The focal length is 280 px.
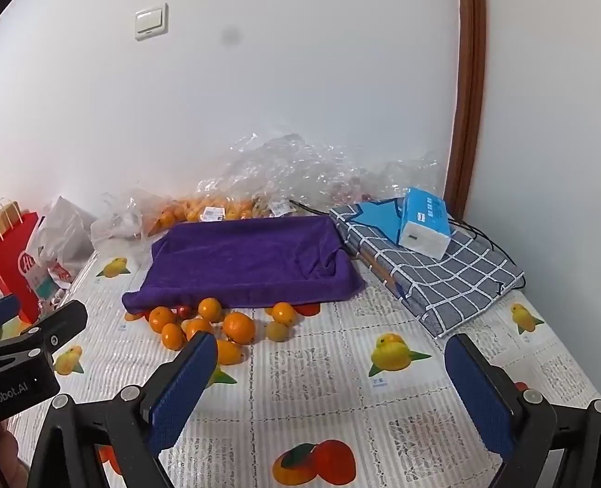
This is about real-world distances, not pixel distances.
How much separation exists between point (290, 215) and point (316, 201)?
0.236 ft

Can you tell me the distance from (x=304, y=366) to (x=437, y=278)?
25.7 cm

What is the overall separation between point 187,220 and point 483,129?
79.2 cm

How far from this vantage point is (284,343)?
0.363m

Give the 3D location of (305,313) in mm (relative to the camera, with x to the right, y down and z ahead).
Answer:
(6, 101, 406)

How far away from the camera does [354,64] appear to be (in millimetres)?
580

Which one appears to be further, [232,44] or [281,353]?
[232,44]

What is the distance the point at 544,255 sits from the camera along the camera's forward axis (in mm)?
445

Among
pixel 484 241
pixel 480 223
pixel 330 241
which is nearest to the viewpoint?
pixel 330 241

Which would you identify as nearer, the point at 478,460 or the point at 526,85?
the point at 478,460

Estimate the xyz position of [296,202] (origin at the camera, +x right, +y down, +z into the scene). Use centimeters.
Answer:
(-1.0, -9.2, 63.8)

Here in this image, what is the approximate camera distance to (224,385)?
0.304 meters

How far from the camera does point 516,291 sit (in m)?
0.403

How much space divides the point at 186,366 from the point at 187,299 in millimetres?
344

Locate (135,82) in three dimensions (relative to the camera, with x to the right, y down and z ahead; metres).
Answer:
(-0.432, -0.410, 0.547)

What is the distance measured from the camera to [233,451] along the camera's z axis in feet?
0.767

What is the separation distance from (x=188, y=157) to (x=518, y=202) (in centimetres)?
81.8

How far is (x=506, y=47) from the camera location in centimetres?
41.6

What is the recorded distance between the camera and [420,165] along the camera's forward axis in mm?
701

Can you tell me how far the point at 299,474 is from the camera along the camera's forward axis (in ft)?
0.696

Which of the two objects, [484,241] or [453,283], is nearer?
[453,283]

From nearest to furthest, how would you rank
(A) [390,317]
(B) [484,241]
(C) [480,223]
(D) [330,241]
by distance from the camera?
(A) [390,317] → (D) [330,241] → (B) [484,241] → (C) [480,223]

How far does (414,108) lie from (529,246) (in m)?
0.451
